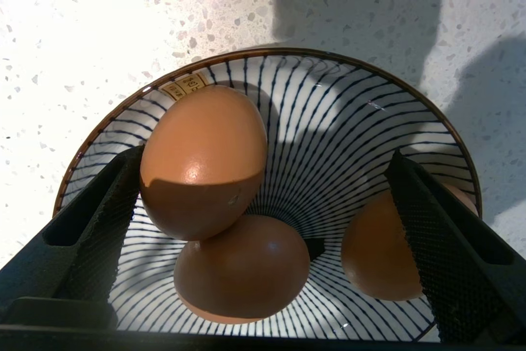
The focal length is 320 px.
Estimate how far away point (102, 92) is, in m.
0.133
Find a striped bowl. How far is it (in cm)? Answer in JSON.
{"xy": [344, 113], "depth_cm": 13.7}
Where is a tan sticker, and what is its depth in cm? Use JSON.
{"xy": [192, 86], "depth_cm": 12.2}
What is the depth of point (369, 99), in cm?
13.3
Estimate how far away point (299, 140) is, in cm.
14.3
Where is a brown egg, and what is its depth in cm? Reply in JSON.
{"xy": [242, 268], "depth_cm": 11.6}
